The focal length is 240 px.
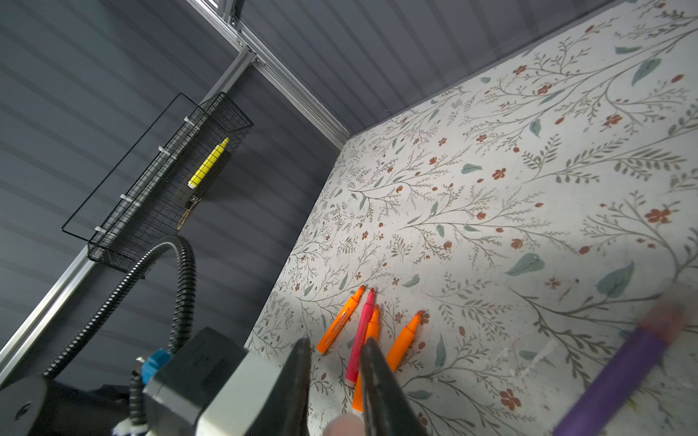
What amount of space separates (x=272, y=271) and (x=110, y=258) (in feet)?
1.16

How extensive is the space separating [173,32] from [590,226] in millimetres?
861

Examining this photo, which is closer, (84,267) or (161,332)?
(84,267)

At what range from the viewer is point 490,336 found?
0.772 feet

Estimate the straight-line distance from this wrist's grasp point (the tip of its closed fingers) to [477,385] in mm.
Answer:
207

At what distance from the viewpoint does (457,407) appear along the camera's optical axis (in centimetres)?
22.6

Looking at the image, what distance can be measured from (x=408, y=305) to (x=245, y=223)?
0.50m

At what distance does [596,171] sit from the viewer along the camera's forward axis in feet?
0.79

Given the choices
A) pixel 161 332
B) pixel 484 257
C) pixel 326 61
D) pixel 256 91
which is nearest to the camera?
pixel 484 257

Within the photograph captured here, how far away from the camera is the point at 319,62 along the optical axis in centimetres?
66.4

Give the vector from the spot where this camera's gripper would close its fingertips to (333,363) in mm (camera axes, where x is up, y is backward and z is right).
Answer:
(-160, -268, -3)

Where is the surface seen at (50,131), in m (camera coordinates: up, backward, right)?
(0.152, -0.482, -0.566)

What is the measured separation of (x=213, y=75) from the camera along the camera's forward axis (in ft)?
2.14

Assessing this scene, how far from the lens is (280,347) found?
1.599 ft

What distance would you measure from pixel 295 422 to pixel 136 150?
683 millimetres

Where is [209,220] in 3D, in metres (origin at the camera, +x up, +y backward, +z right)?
(-0.019, -0.628, -0.326)

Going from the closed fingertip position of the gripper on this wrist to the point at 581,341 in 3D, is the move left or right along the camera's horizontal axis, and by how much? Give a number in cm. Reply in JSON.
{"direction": "right", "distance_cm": 19.2}

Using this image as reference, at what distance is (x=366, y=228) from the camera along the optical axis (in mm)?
476

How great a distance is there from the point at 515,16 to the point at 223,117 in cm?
64.7

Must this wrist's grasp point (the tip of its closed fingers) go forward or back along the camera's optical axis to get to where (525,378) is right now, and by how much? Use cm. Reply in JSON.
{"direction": "forward", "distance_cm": 10.7}

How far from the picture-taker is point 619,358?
166 millimetres

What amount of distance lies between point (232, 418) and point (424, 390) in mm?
237

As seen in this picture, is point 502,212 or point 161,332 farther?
point 161,332

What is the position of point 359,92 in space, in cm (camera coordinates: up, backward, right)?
(31.8, -68.7, 6.5)

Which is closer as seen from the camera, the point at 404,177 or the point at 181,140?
the point at 404,177

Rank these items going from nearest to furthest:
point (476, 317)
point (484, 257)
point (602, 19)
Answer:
1. point (476, 317)
2. point (484, 257)
3. point (602, 19)

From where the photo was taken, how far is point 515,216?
0.28m
